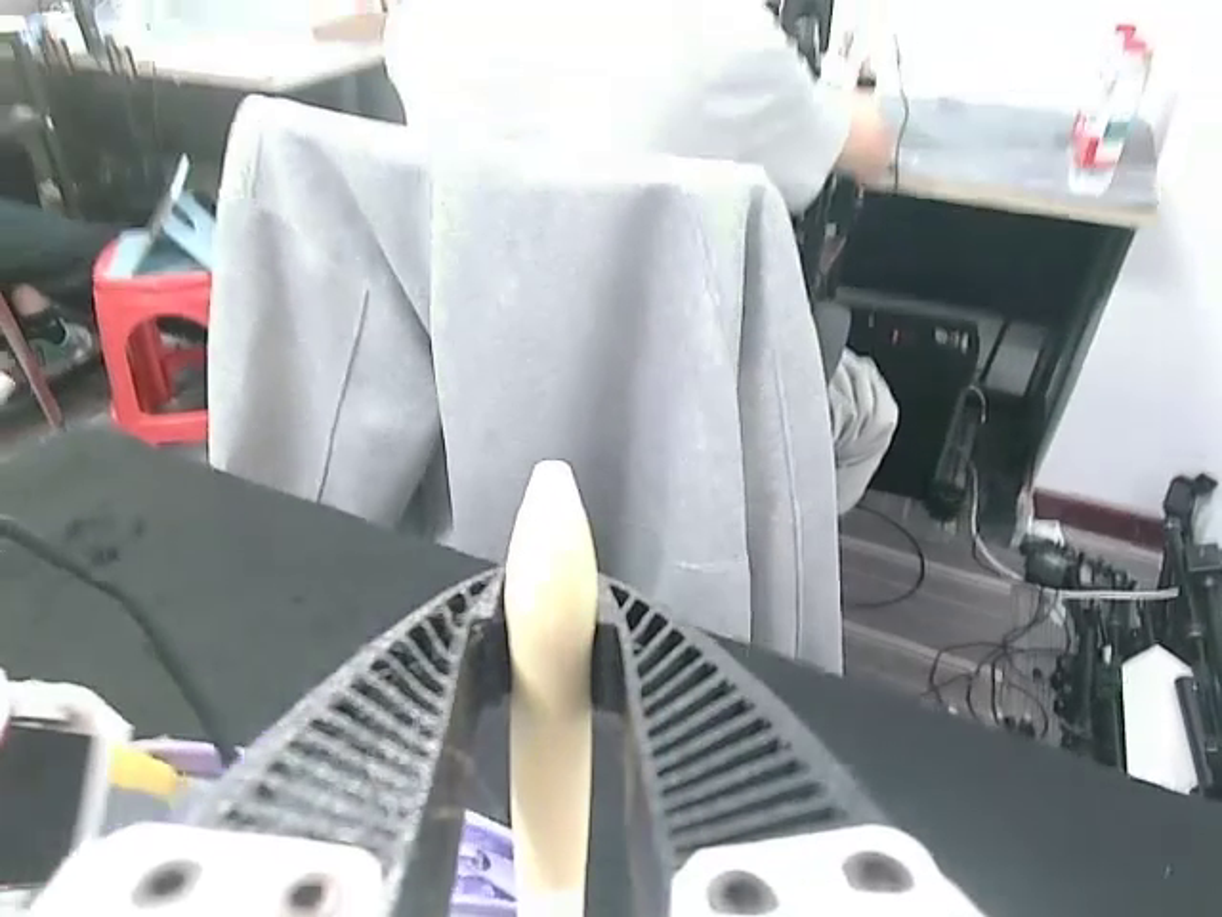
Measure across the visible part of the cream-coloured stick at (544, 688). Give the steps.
Real span ≈ 1.2 cm
Edge pixels: (512, 688), (590, 688)
Apparent span = 590 - 512 = 78 px
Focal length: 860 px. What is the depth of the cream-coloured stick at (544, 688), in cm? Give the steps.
Distance = focal length × real span / apparent span = 860 × 1.2 / 78 = 13.2 cm
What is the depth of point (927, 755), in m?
0.469
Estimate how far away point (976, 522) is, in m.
1.652
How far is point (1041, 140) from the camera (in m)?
1.390
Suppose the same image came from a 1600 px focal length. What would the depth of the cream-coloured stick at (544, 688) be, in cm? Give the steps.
Distance = focal length × real span / apparent span = 1600 × 1.2 / 78 = 24.6 cm
